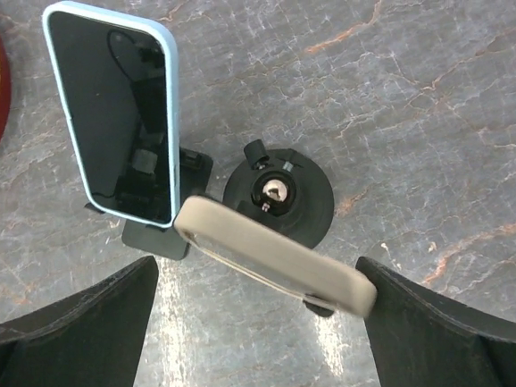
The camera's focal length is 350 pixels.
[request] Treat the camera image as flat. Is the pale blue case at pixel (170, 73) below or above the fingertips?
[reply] above
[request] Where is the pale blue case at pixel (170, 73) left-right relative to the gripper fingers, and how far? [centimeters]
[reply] left 4.6 centimeters
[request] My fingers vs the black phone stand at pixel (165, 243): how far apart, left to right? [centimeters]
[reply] left 9.5 centimeters
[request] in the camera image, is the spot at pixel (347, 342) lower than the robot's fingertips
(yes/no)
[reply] yes
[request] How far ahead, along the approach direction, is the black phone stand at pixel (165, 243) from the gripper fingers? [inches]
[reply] 5.2 inches
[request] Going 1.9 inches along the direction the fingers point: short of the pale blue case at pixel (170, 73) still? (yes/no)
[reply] yes
